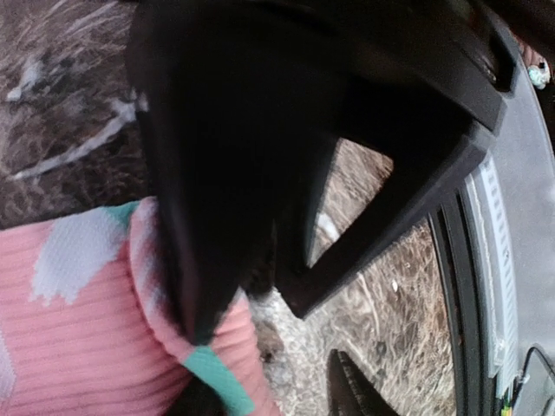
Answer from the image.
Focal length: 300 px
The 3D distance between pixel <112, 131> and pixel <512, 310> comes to 33.7 cm.
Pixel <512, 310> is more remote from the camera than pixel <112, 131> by 12.1 cm.
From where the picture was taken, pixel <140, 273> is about 7.8 cm away.
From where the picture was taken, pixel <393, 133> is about 6.5 cm away.
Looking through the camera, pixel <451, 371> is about 16.0 cm away.
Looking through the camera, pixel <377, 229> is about 6.4 cm away.
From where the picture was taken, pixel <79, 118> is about 8.4 cm away.
